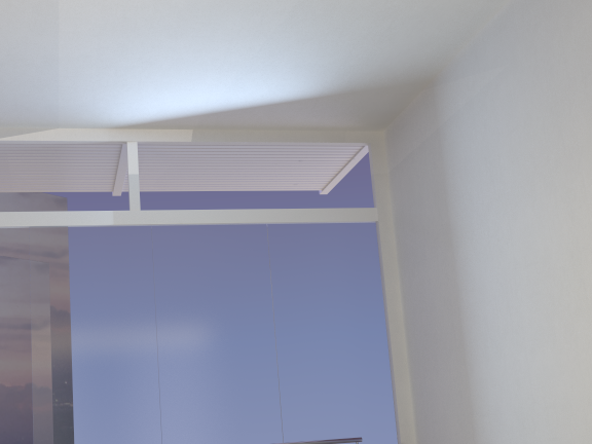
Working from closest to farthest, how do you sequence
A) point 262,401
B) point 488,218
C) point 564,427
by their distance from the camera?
point 564,427, point 488,218, point 262,401

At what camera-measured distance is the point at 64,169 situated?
8390 millimetres

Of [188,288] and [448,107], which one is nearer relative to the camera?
[448,107]

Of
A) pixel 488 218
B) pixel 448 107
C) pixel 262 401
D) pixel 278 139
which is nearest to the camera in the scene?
pixel 488 218

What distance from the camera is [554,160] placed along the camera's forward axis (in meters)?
5.56

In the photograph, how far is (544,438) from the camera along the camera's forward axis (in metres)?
5.67

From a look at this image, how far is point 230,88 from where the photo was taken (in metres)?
7.12

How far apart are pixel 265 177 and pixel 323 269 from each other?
1595mm

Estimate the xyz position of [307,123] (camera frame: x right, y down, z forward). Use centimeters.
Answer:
(10, -85, 801)

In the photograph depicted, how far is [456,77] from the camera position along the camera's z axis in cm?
686

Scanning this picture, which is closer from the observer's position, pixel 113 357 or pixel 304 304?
pixel 113 357

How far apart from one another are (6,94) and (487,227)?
368cm

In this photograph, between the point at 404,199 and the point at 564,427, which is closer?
the point at 564,427

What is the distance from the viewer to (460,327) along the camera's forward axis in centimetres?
682

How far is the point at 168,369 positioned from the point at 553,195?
3.43 meters

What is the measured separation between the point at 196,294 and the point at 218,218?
68 cm

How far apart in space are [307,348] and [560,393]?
2.66 m

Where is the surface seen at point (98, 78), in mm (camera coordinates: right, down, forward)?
(-1457, -1053, 6725)

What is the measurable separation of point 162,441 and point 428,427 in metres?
2.16

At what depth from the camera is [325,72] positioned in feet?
22.9

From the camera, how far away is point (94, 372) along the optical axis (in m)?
7.20

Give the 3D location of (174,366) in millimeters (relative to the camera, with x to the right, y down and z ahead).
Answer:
(-994, 1179, 7371)

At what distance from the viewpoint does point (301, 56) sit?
6647 mm
